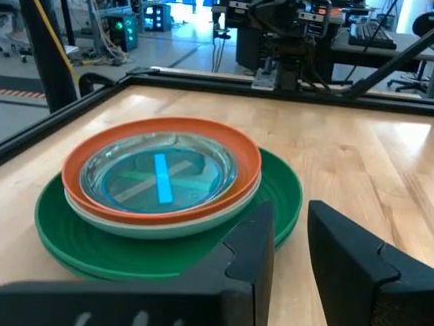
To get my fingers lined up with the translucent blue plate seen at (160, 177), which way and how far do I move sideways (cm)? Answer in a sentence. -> The horizontal offset in the image from the tool tip to the translucent blue plate seen at (160, 177) is 11.8 centimetres to the left.
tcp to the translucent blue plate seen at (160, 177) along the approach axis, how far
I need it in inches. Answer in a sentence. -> Moving straight along its axis, the tool tip reaches the level of the translucent blue plate seen at (160, 177) after 8.8 inches.
